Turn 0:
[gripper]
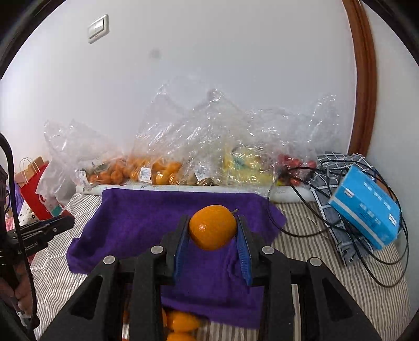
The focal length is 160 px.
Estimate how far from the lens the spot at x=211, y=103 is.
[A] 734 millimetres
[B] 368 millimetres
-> B
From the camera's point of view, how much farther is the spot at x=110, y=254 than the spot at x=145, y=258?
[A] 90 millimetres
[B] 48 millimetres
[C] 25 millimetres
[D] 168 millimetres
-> D
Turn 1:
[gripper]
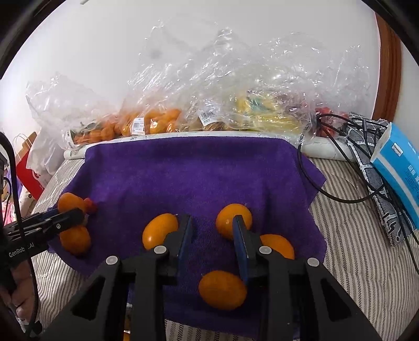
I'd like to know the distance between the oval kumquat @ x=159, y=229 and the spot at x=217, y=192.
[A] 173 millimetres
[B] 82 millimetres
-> B
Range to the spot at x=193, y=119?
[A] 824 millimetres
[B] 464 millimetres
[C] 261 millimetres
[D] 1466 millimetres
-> C
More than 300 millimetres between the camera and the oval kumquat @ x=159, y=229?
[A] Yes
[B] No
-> B
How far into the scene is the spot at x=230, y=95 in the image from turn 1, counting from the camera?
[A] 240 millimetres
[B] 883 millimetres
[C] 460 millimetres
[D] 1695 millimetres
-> A
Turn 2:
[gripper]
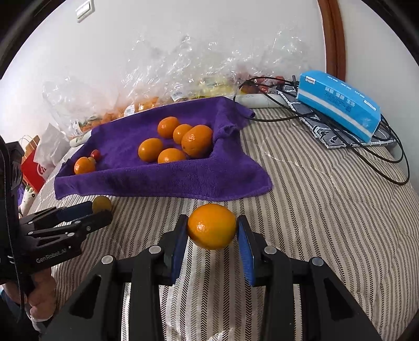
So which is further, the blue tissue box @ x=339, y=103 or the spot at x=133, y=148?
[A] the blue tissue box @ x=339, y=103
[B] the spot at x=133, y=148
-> B
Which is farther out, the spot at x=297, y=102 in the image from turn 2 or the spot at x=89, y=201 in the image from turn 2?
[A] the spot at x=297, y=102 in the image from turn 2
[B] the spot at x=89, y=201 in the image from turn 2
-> A
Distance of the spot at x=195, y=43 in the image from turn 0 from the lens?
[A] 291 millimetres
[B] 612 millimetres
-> A
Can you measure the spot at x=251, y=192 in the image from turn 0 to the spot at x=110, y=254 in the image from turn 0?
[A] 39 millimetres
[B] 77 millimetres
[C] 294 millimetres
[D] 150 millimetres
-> C
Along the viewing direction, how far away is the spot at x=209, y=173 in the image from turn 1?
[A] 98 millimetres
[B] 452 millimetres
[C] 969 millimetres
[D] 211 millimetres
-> D
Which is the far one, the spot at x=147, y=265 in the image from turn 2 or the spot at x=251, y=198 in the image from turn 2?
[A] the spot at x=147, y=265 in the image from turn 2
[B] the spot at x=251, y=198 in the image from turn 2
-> B
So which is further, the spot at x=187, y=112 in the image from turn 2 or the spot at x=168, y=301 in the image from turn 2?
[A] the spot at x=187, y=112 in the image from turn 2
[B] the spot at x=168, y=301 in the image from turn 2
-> A
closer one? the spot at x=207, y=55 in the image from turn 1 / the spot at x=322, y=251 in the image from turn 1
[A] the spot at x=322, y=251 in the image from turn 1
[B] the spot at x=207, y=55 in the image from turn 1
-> A
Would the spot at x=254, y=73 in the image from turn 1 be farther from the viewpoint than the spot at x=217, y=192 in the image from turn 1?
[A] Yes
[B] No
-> A
